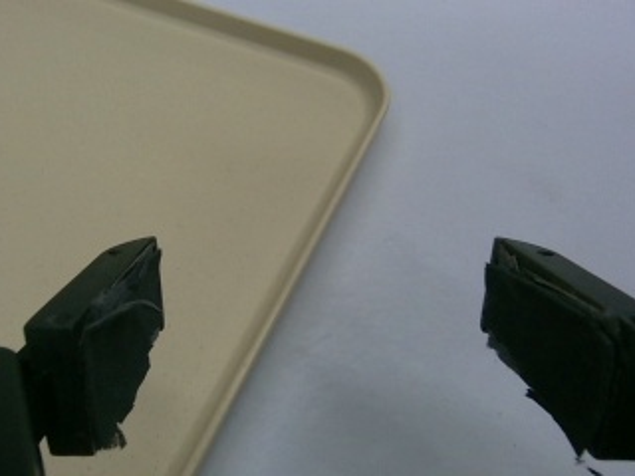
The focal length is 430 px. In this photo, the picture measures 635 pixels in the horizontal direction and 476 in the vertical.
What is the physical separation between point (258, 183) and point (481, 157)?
10.7 centimetres

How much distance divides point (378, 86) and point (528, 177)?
0.273 feet

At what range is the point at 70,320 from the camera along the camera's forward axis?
0.204 ft

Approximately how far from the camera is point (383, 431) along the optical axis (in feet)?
0.484

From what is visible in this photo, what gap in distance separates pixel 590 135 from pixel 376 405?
0.578 ft

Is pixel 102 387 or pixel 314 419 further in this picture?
pixel 314 419

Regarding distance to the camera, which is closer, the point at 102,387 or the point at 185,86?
the point at 102,387

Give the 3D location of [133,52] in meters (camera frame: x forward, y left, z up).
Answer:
(0.227, 0.100, 0.101)

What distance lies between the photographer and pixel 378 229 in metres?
0.187

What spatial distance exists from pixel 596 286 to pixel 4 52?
11.04 inches

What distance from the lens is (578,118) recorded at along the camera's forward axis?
232 millimetres

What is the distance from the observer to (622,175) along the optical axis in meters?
0.215

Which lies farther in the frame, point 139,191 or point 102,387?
point 139,191

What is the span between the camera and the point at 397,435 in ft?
0.484

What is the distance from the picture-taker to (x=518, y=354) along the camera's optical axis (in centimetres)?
8.9

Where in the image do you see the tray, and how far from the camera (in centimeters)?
(64, 127), 19.7 centimeters

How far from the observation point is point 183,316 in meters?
0.158

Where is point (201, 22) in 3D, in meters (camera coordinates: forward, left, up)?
(0.237, 0.066, 0.121)
